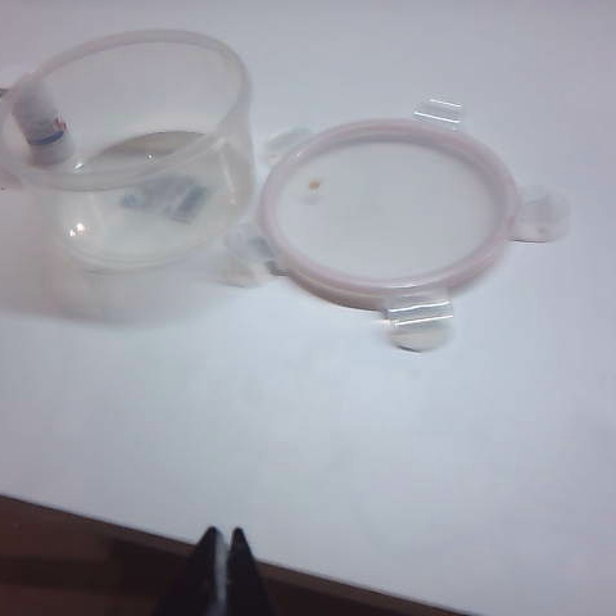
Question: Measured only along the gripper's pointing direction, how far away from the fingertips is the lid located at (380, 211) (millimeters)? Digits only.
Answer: 283

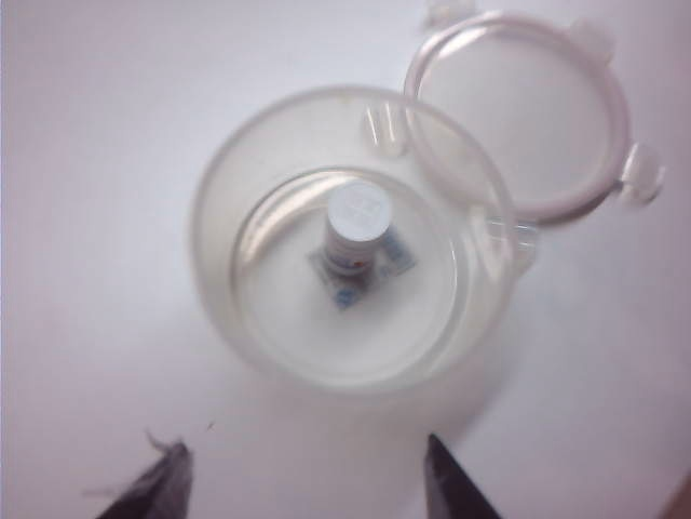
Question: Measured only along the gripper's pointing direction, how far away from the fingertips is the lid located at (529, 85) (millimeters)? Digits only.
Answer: 298

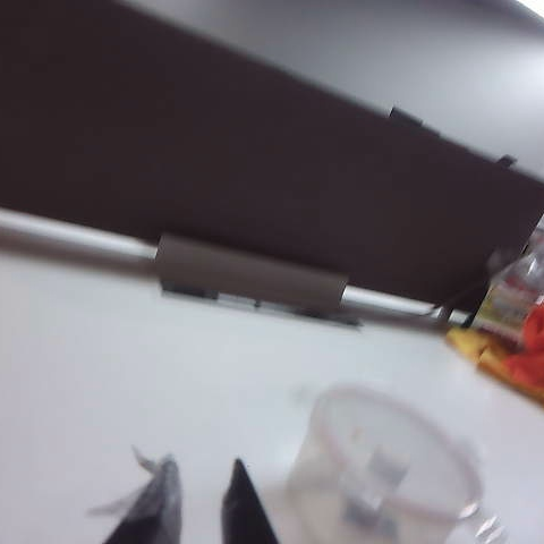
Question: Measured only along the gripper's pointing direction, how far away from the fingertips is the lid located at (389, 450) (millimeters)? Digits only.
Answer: 286

